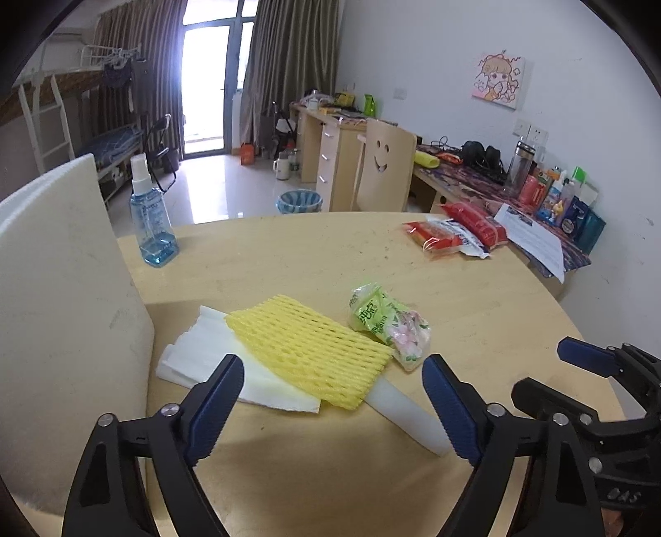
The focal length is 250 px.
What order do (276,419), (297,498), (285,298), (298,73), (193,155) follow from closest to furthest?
(297,498) → (276,419) → (285,298) → (298,73) → (193,155)

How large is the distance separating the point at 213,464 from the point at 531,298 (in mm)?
410

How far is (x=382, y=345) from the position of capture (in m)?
0.172

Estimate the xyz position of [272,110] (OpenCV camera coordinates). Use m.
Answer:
(-0.689, -2.040, 2.359)

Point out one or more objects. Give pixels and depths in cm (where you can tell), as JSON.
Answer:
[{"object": "table", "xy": [298, 264], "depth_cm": 26.3}, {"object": "white foam bar", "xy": [407, 417], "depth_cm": 15.1}, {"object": "green packet", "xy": [388, 322], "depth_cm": 18.3}, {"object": "white box", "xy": [62, 298]}, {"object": "yellow net", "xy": [308, 351]}]

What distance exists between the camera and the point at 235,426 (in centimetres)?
14.0

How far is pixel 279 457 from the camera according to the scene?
0.130 meters

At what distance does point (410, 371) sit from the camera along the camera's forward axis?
0.188 m

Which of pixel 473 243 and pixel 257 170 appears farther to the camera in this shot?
pixel 257 170

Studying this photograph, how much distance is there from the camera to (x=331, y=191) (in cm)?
147.3

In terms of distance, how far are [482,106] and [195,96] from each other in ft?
10.426

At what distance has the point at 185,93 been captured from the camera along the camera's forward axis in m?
2.073

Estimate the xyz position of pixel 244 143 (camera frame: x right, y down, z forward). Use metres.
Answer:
(-1.072, -1.774, 2.625)

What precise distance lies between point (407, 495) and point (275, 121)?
3.064 metres

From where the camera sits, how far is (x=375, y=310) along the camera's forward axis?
0.631 ft

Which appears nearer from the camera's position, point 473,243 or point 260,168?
point 473,243

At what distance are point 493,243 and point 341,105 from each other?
92.36 inches

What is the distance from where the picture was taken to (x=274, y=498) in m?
0.110
